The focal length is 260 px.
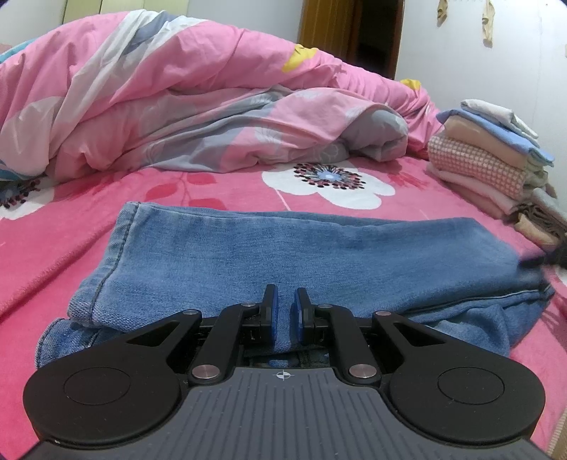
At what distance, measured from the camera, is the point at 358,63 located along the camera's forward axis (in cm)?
234.2

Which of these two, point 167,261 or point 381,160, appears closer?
point 167,261

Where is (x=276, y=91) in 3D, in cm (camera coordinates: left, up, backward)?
(1.4, 27.3, -46.3)

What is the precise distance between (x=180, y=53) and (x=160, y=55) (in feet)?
0.106

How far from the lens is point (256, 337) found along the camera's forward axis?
0.317 ft

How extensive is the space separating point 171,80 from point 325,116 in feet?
0.940

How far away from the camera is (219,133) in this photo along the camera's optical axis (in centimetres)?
40.8

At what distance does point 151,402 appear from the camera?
0.045 metres

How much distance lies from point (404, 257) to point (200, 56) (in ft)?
1.299

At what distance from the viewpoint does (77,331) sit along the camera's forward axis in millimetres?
101

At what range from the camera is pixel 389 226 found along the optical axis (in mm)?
255

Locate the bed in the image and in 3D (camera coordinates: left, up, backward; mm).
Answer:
(88, 219), at (224, 14, -243)

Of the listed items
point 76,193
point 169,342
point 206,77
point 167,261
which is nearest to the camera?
point 169,342

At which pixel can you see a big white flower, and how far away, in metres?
(330, 180), 0.454 metres

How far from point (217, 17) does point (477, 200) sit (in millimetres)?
2515

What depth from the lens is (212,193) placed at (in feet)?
1.156

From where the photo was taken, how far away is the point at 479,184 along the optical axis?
475mm

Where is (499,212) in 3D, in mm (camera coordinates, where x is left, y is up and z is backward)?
(-471, 43, -437)

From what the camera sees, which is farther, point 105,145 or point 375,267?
point 105,145
